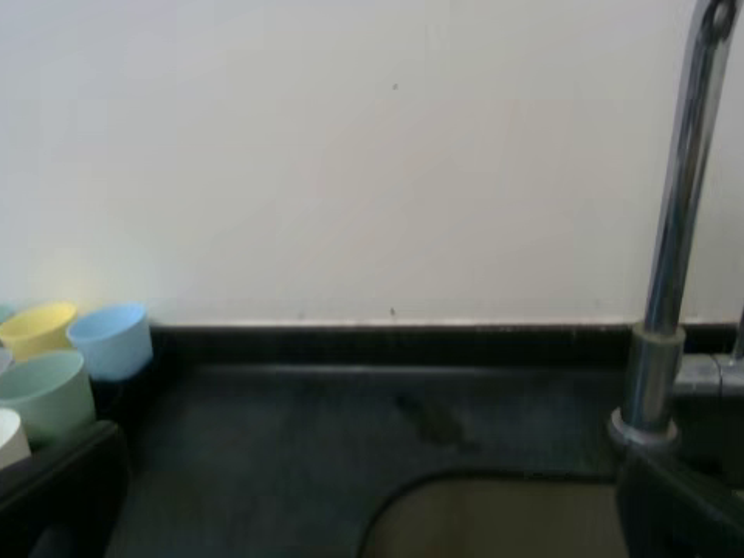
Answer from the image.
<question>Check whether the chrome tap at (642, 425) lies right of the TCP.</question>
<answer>Yes.</answer>
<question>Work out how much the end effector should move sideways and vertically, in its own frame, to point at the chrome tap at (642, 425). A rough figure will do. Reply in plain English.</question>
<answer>The sideways and vertical offset from the gripper's axis to the chrome tap at (642, 425) is 21 cm right and 22 cm down.</answer>
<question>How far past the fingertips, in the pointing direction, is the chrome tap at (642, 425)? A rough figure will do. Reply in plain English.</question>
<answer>The forward offset of the chrome tap at (642, 425) from the gripper's fingertips along the approach axis is 24 cm.</answer>
